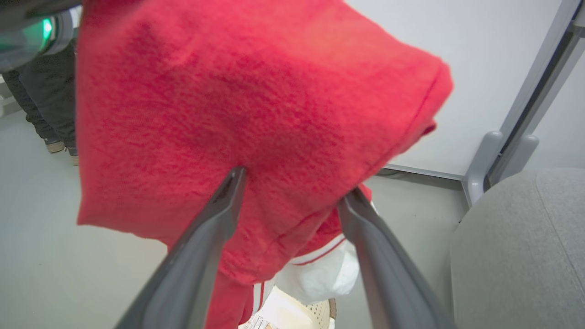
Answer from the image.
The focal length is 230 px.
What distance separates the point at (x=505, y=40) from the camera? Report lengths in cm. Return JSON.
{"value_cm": 43.1}
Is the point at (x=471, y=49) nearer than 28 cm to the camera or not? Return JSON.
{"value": false}
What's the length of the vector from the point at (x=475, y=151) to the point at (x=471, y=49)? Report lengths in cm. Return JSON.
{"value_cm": 27.8}
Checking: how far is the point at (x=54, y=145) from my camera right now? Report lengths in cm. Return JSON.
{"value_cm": 107.5}
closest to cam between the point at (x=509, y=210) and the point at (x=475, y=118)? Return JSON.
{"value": "point at (x=509, y=210)"}
